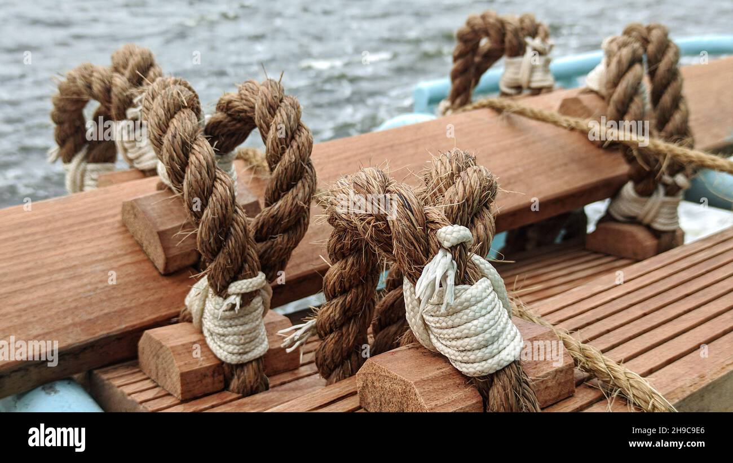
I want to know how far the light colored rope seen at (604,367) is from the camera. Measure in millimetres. 926 mm.
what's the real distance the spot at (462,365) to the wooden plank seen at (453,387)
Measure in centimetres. 1.7 cm.
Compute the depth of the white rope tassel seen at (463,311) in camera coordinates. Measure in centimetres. 85.0 cm.
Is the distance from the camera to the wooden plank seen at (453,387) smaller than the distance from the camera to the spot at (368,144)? Yes.
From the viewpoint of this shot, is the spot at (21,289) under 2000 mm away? Yes.
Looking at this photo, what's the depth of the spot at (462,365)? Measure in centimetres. 85.7 cm.
